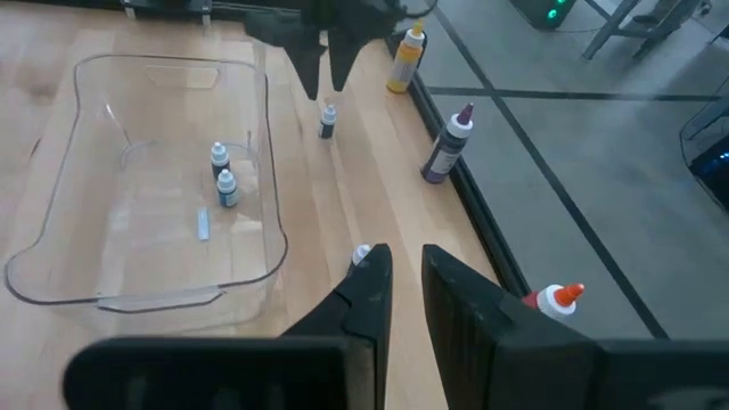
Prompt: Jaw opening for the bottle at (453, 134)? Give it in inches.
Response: 1.4in

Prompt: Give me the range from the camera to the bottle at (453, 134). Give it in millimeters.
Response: 440mm

